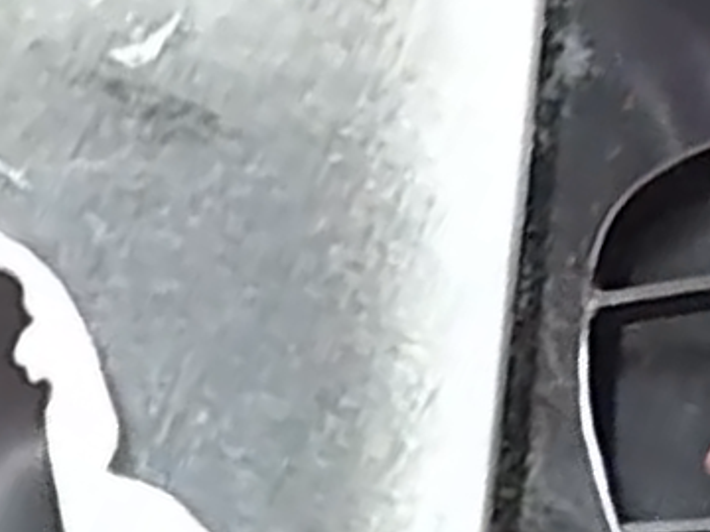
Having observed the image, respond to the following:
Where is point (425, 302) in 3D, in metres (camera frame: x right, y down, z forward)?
(0.023, 0.012, 0.485)

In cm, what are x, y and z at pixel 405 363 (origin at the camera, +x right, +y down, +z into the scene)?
(1.6, 3.1, 47.5)

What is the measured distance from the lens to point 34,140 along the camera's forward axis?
533 mm

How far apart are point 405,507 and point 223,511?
5.4 centimetres

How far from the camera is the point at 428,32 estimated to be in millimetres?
538

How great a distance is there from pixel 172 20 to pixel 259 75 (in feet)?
0.127

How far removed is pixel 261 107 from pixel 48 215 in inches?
3.14

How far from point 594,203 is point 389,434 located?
0.128 metres

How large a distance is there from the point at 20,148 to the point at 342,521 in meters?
0.177

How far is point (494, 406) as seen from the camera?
1.528 ft

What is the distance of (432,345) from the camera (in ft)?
1.566

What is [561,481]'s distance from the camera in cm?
48.8

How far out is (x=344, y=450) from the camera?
464 mm

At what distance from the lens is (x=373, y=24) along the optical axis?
54.2 cm

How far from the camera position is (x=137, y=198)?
1.700 ft

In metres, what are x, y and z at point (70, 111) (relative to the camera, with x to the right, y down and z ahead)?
(-0.097, -0.053, 0.537)

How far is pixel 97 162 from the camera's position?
1.731 feet

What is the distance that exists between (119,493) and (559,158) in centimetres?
20.0

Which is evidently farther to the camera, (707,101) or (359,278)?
(707,101)
